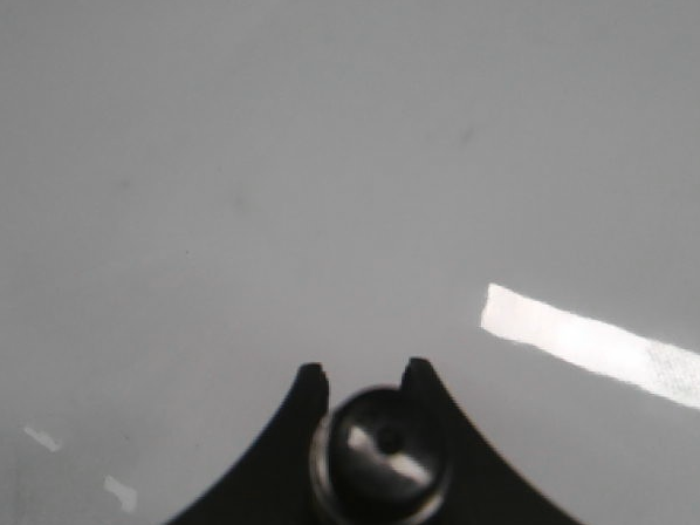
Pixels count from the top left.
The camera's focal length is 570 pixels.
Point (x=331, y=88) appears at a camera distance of 0.268 meters.
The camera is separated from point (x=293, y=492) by 0.072 meters.
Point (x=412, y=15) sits 0.279 meters from the camera.
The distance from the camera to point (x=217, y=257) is 0.238 meters.
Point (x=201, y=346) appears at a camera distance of 0.220 meters.
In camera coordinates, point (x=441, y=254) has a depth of 0.221 meters.
